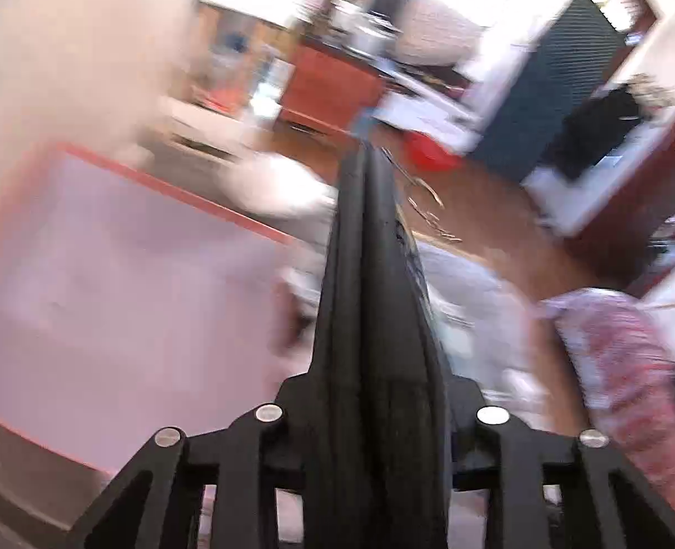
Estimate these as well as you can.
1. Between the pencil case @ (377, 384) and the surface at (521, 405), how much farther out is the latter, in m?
about 0.46 m
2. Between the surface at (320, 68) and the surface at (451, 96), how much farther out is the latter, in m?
about 0.78 m
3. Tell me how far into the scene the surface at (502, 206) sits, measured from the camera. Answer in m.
about 2.18 m
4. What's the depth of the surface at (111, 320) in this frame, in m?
about 0.35 m
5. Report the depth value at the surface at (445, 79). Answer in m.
about 2.09 m
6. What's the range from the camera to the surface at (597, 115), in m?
about 2.01 m
